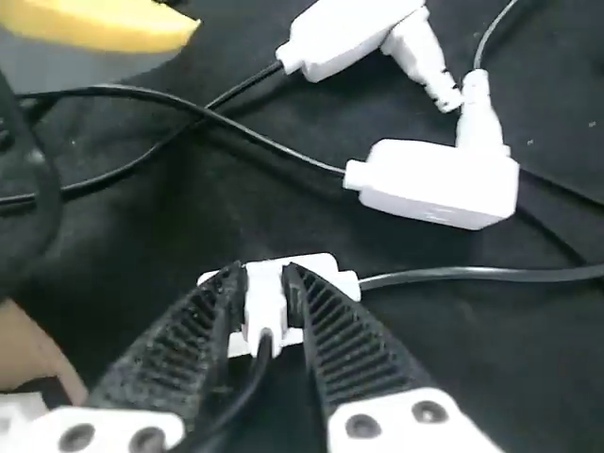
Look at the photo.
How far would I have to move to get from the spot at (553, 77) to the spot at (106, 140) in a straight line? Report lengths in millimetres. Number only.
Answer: 185
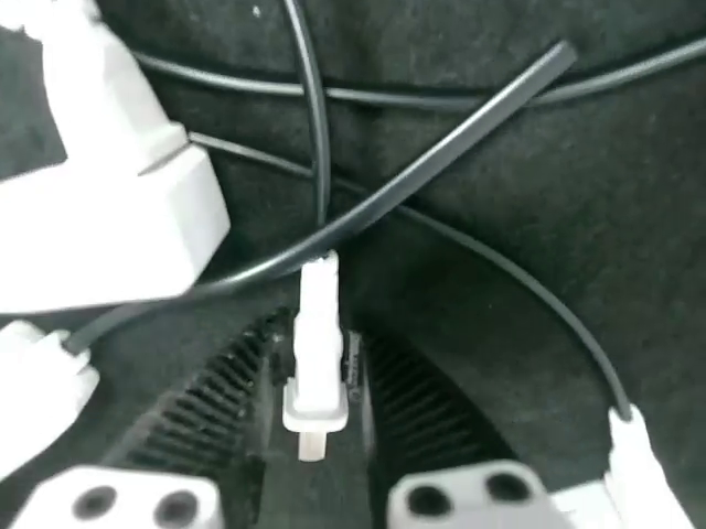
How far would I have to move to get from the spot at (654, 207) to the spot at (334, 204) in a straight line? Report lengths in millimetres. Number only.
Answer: 69
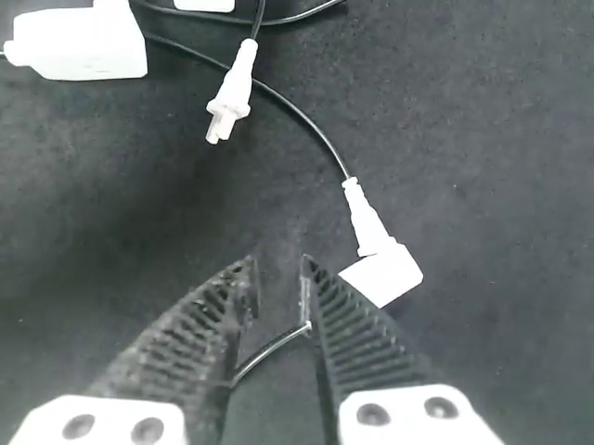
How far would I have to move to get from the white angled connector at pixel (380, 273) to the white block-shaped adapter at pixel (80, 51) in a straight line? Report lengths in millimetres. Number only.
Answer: 159
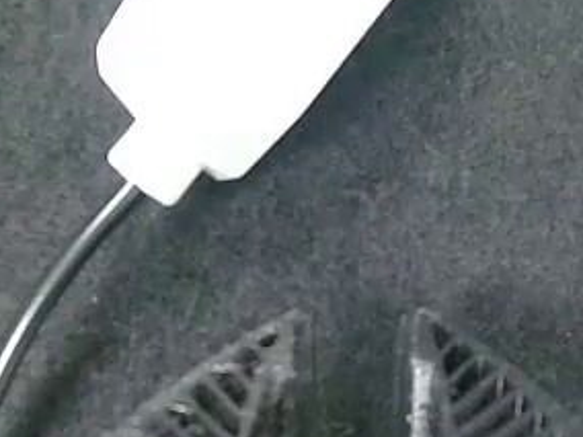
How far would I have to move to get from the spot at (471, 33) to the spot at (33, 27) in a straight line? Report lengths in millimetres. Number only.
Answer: 62
